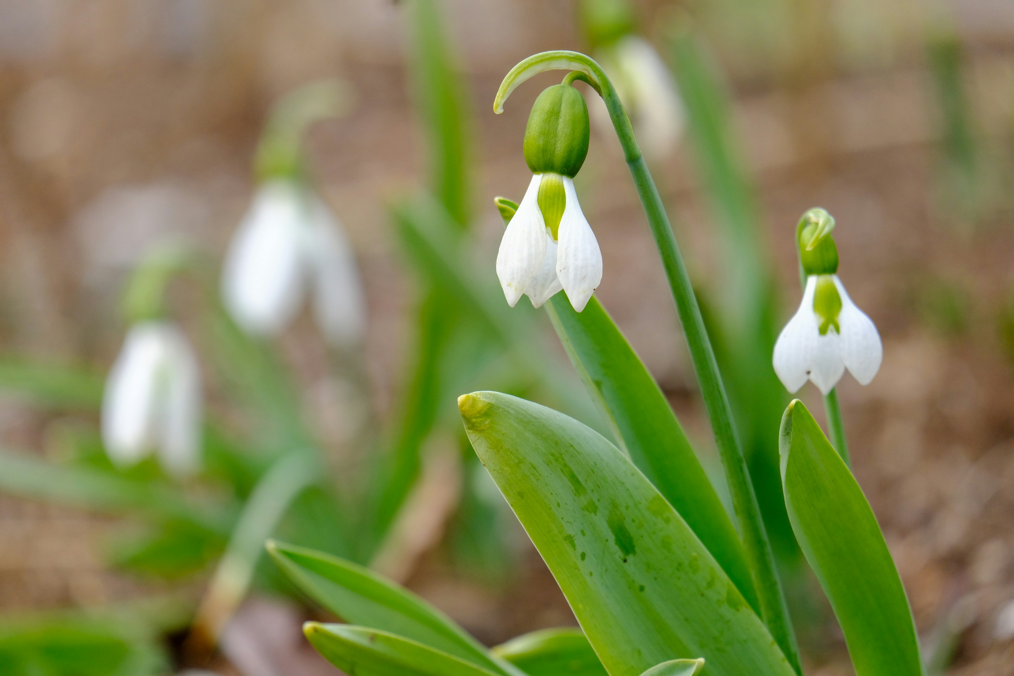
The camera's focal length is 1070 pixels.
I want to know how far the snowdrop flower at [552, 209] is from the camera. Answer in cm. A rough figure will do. 15
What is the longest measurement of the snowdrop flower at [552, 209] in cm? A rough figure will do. 3
